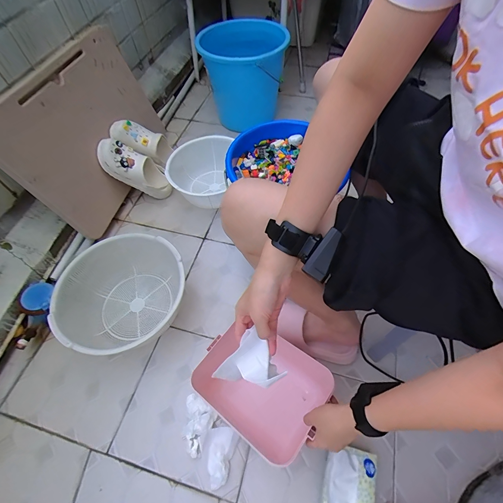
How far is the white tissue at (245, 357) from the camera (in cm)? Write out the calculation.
Endpoints: (255, 327), (215, 378)
Real span ≈ 9.3 cm
Span in the image = √((255 − 215)² + (378 − 327)²) = 65 px
Focal length ≈ 280 px
Depth = focal length × real span / span in the image = 280 × 9.3 / 65 = 40.1 cm
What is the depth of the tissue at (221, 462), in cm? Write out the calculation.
Endpoints: (227, 426), (211, 489)
Real span ≈ 13.9 cm
Span in the image = √((227 − 211)² + (489 − 426)²) = 65 px
Depth = focal length × real span / span in the image = 280 × 13.9 / 65 = 59.9 cm
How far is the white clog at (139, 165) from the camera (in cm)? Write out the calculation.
Endpoints: (96, 149), (172, 189)
Real span ≈ 29.1 cm
Span in the image = √((172 − 96)² + (189 − 149)²) = 86 px
Depth = focal length × real span / span in the image = 280 × 29.1 / 86 = 94.7 cm
